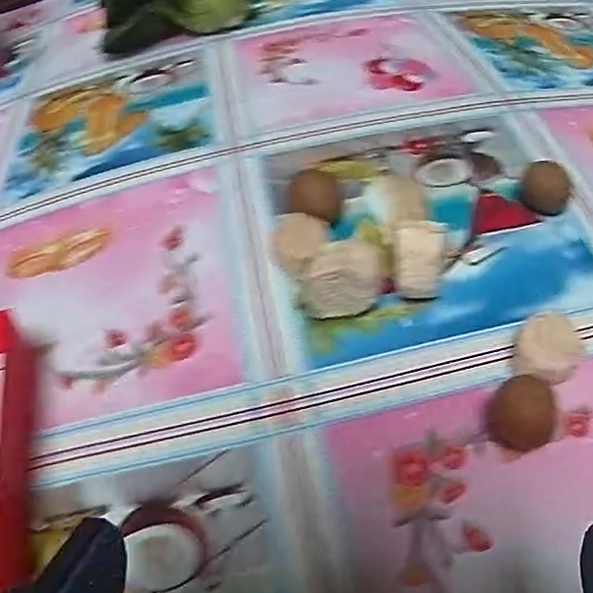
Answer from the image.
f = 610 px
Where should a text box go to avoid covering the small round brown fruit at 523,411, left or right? left
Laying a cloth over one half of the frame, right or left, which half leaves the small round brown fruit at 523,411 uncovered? left
